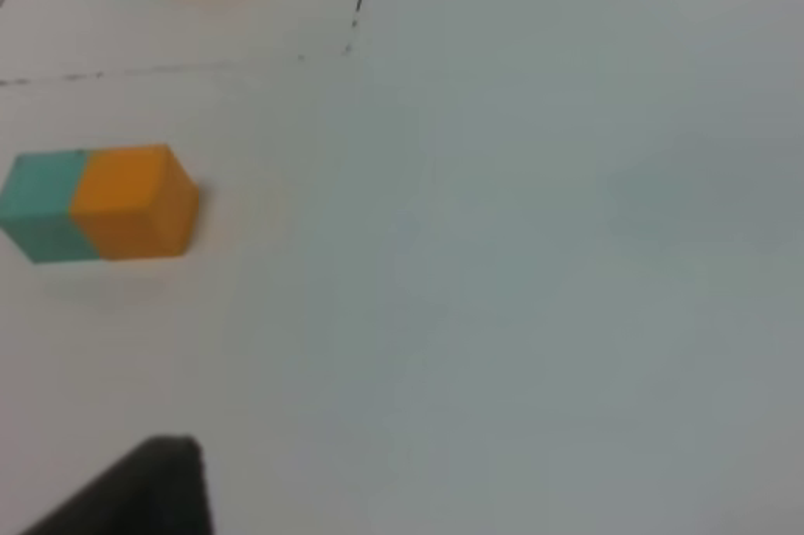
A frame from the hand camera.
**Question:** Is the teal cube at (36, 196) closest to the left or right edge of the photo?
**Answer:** Left.

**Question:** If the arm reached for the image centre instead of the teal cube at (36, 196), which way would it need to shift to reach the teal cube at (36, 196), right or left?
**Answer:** Left.

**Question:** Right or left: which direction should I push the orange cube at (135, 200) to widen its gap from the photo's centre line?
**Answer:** Left.

